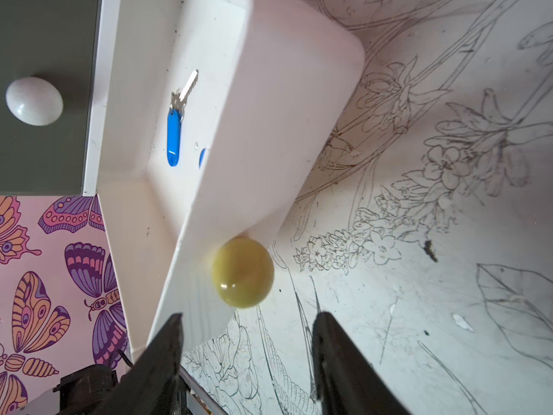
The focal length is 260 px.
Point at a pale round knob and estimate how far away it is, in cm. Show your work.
Pixel: (33, 98)
Edges: (23, 122), (44, 80)
Size in the image = √((44 − 23)² + (122 − 80)²) = 47 px
Physical size ≈ 2.8 cm
Distance = focal length × physical size / size in the image = 260 × 2.8 / 47 = 15.5 cm
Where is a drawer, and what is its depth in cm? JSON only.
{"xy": [21, 8], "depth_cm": 14.7}
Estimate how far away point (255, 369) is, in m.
0.259
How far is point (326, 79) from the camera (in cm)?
9.3
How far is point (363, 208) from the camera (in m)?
0.172
